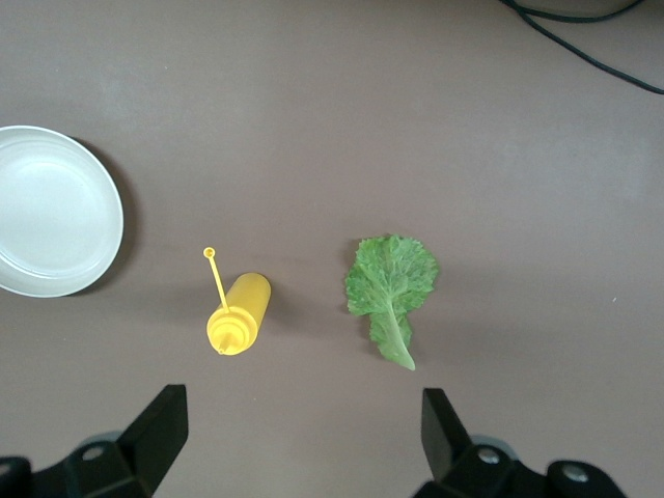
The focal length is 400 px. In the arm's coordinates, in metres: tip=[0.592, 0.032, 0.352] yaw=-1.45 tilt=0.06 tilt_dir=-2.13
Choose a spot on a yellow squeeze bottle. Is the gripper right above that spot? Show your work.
Yellow squeeze bottle: at (233, 324)
Spot straight below the gripper: (310, 255)
Gap right in the image ~ -0.070 m
Gap up in the image ~ -0.038 m
Image right, in the arm's axes = (cos(yaw), sin(yaw)) = (cos(-1.45), sin(-1.45)) = (0.121, -0.993)
Image up, in the arm's axes = (-sin(yaw), cos(yaw)) = (0.993, 0.121)
Move = gap right * image right + gap up * image up = -0.070 * (0.121, -0.993) + (-0.038) * (0.993, 0.121) = (-0.046, 0.065) m
Goal = tip + move = (0.592, 0.032) + (-0.046, 0.065) = (0.546, 0.097) m
Length of the move = sqrt((-0.046)**2 + 0.065**2) = 0.080 m
Lined up (within 0.02 m)? 0.080 >= 0.02, so no
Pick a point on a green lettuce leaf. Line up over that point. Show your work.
Green lettuce leaf: at (392, 274)
Spot straight below the gripper: (310, 255)
Gap right in the image ~ 0.102 m
Gap up in the image ~ -0.023 m
Image right, in the arm's axes = (cos(yaw), sin(yaw)) = (cos(-1.45), sin(-1.45)) = (0.121, -0.993)
Image up, in the arm's axes = (-sin(yaw), cos(yaw)) = (0.993, 0.121)
Move = gap right * image right + gap up * image up = 0.102 * (0.121, -0.993) + (-0.023) * (0.993, 0.121) = (-0.010, -0.104) m
Goal = tip + move = (0.592, 0.032) + (-0.010, -0.104) = (0.582, -0.072) m
Length of the move = sqrt((-0.010)**2 + (-0.104)**2) = 0.104 m
Lined up to begin with (within 0.02 m)? 0.104 >= 0.02, so no
